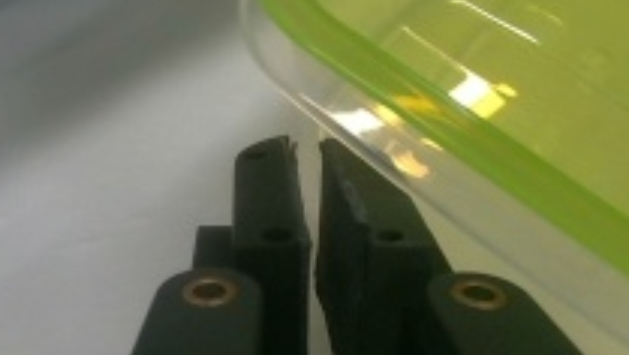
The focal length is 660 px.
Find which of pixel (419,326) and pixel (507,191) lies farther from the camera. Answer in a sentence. When pixel (419,326) and pixel (507,191) are compared by camera distance, the farther is pixel (507,191).
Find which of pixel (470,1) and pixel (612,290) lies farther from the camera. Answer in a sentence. When pixel (470,1) and pixel (612,290) are compared by camera distance, the farther is pixel (470,1).
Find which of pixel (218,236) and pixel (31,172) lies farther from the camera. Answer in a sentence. When pixel (218,236) and pixel (31,172) are compared by camera distance, the farther is pixel (31,172).
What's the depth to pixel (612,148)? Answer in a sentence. Pixel (612,148) is at a depth of 5.5 inches.
